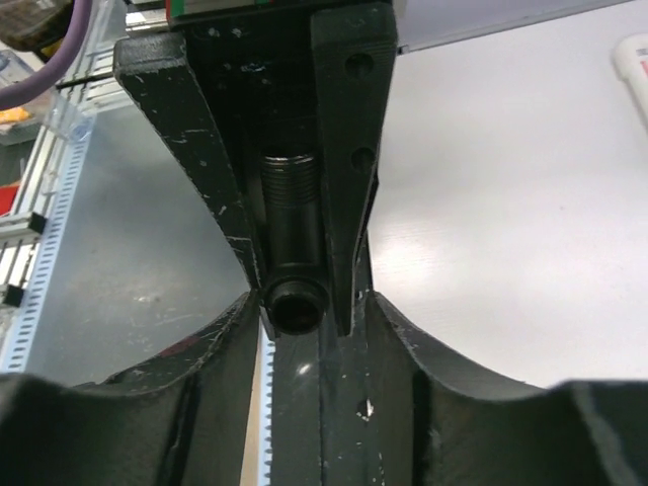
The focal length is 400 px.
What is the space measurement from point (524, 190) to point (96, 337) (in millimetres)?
567

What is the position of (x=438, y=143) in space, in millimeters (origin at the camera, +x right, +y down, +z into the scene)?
(150, -135, 517)

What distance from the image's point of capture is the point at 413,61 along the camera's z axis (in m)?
0.588

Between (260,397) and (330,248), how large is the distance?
33.9 centimetres

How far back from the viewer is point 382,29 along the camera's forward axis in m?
0.098

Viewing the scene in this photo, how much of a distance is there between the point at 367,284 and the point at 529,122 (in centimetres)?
29.2

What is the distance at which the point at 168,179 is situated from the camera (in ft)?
1.979

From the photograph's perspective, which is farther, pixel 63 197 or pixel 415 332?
pixel 63 197

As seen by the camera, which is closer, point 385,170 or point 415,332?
point 415,332

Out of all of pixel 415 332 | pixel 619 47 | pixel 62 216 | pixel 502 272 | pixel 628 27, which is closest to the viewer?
pixel 415 332

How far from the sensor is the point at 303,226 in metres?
0.139

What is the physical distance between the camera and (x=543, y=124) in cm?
49.0

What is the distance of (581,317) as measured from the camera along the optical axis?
391 millimetres

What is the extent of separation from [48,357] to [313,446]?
0.381 meters

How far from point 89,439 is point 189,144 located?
0.096 m

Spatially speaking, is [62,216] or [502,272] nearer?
[502,272]

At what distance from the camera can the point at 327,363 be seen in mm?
430

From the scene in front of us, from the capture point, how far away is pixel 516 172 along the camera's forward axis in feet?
1.550

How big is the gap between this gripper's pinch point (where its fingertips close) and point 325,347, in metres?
0.303

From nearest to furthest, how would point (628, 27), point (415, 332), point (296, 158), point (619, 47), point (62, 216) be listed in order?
point (415, 332)
point (296, 158)
point (619, 47)
point (628, 27)
point (62, 216)

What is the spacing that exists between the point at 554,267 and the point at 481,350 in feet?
0.392

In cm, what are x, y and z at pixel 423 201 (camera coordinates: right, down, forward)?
(12.2, -5.4, 48.7)

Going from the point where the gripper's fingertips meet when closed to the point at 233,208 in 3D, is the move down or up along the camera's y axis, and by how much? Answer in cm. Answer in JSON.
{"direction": "up", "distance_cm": 3.4}

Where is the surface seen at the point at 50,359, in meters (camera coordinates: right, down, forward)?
(-0.363, 0.151, 0.520)

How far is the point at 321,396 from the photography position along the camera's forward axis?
41.7 cm

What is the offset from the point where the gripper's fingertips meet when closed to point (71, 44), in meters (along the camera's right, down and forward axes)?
(-0.105, -0.108, 0.020)

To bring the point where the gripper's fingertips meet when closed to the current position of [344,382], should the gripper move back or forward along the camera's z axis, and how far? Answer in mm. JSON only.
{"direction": "forward", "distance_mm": 270}
